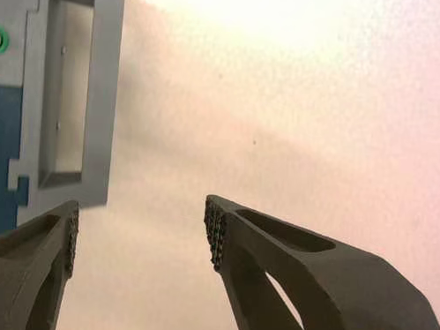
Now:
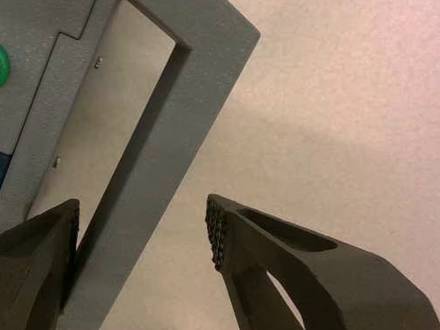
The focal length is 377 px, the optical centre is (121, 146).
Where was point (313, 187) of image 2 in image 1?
out of view
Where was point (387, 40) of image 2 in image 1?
[185, 323]
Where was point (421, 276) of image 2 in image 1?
out of view
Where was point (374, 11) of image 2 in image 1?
[176, 308]
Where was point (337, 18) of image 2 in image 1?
[156, 310]
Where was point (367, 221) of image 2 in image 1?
out of view
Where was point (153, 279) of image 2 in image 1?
out of view
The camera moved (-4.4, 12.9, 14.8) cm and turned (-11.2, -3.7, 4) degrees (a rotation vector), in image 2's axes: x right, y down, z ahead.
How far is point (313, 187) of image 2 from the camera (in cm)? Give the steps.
Same point in image 1: out of view, so can't triangulate
Depth by eye ≈ 19.9 cm
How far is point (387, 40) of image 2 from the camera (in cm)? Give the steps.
Same point in image 1: (185, 323)
Lens distortion: small
With the camera's turn undone = (185, 323) rotated by (11.2, 3.7, -4) degrees = (214, 236)
Disparity in y = 236 - 40 = 196 px
Pixels from centre = 236 - 146 = 90 px
Depth = (focal length · move down - pixels from centre · move ahead) / disparity = (377 · 12.9 - 90 · 14.8) / 196 = (4863.3 - 1332) / 196 = 3531.3 / 196 = 18.0 cm
